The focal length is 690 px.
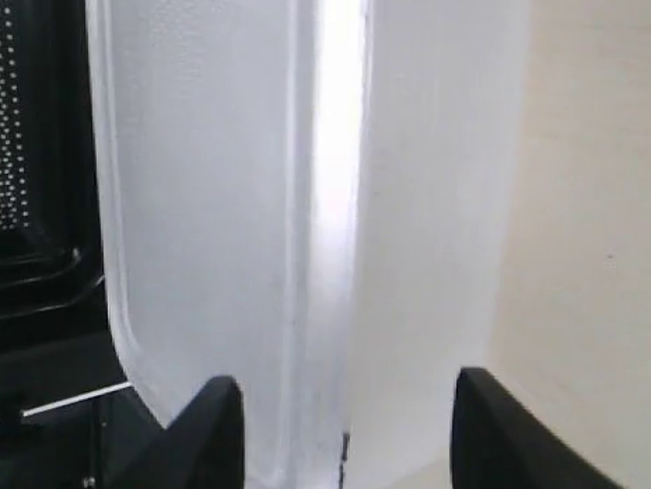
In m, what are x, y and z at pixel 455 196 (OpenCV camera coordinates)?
(0.032, -0.012, 0.169)

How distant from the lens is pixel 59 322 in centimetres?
26.6

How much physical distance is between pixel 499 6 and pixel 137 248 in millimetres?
134

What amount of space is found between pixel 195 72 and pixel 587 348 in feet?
0.39

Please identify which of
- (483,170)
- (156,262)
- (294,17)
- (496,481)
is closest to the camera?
(496,481)

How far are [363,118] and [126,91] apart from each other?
4.43 inches

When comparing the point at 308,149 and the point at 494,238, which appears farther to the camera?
the point at 494,238

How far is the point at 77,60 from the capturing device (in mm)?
249

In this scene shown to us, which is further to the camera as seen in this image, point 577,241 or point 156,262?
point 156,262

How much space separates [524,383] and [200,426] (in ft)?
0.35

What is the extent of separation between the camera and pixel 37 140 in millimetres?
256

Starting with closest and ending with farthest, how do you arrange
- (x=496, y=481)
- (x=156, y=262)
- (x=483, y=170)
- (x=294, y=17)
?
(x=496, y=481)
(x=294, y=17)
(x=483, y=170)
(x=156, y=262)

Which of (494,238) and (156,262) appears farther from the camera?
(156,262)

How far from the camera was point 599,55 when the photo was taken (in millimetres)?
149

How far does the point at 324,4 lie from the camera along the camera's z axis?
124mm

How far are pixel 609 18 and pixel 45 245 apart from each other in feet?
0.69

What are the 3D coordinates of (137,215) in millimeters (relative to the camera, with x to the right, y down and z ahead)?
(-60, -9, 223)

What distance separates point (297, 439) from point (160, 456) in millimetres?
72

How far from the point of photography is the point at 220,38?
163mm

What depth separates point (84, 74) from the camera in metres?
0.25

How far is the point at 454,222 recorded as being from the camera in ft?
0.56

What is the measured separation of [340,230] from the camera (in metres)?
0.14

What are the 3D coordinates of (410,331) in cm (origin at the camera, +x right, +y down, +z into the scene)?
(2.2, 2.2, 17.8)
